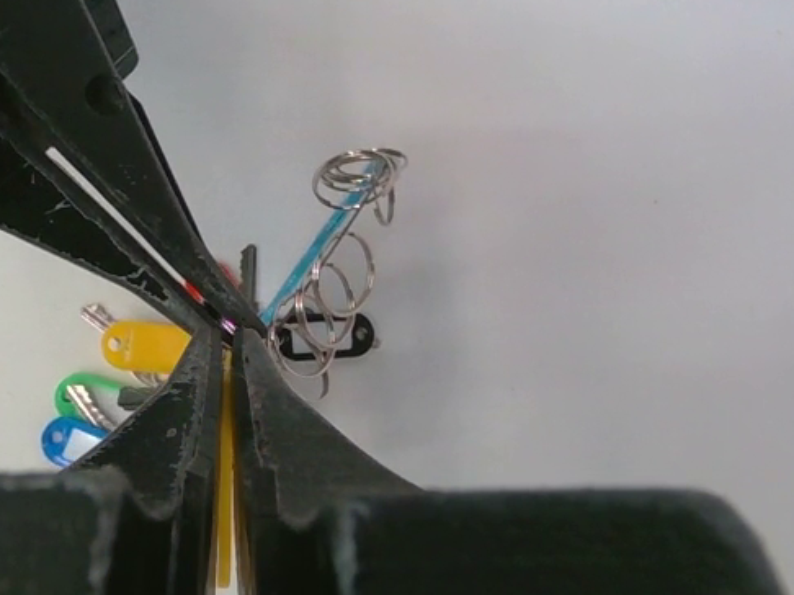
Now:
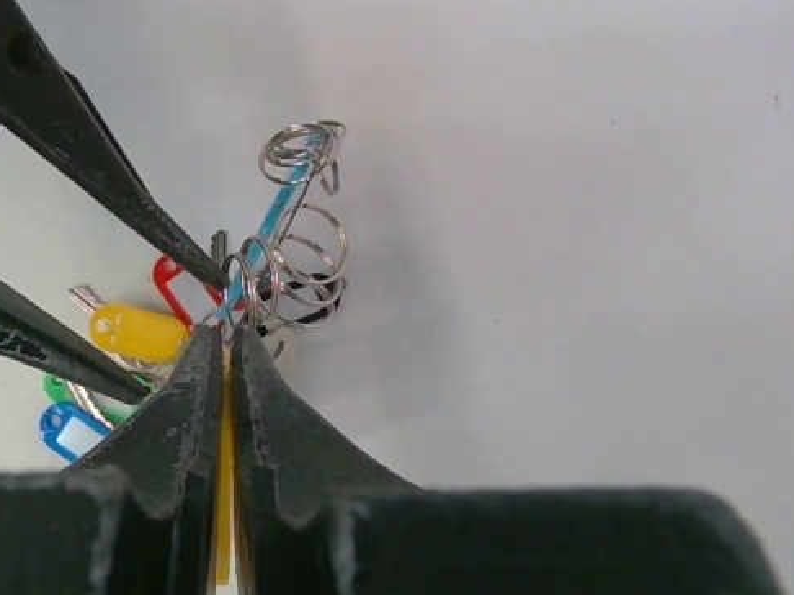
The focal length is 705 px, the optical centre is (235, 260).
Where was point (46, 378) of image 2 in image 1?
[56, 394]
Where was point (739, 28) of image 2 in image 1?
out of view
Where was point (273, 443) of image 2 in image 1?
on the gripper
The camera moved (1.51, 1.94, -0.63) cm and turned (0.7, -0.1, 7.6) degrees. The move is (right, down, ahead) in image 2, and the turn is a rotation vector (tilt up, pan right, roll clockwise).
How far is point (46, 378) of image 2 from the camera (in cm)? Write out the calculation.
Match in image 1: (56, 394)
Lens distortion: small
Corrected for the turn = (56, 394) rotated by (-0.7, 0.1, -7.6) degrees = (77, 425)
Shift in y = 425 - 378 = 47 px
Pixels from centre = 425 - 260 = 165 px
Depth = (focal length × move down - pixels from centre × move ahead) / shift = (705 × 1.94 - 165 × (-0.63)) / 47 = (1367.7 - (-103.95)) / 47 = 1471.65 / 47 = 31.3 cm
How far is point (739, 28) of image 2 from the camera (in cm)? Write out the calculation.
Match in image 1: out of view, so can't triangulate
Depth ≈ 42.4 cm
